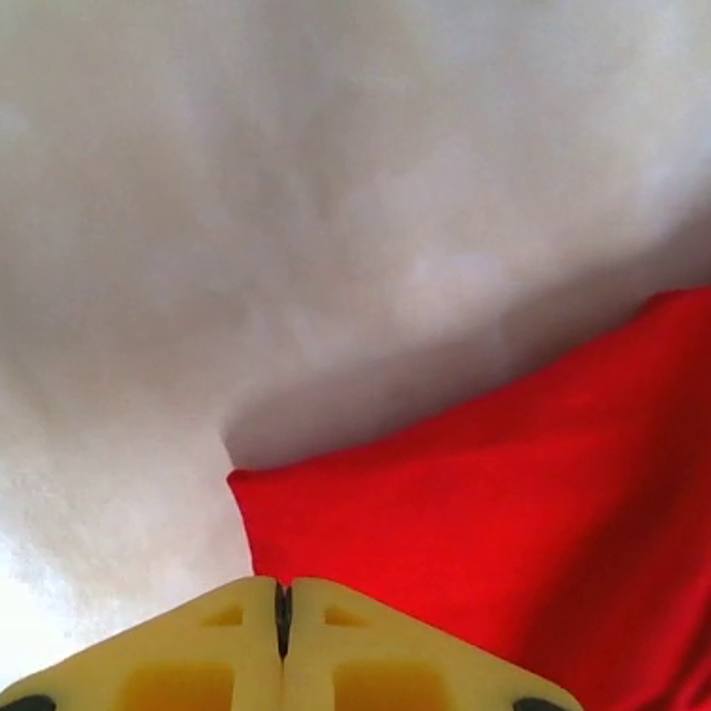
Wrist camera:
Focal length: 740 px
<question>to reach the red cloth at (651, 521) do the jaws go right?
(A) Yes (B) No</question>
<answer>(A) Yes</answer>
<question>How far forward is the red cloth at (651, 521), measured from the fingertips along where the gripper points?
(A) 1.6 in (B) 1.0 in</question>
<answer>(B) 1.0 in</answer>
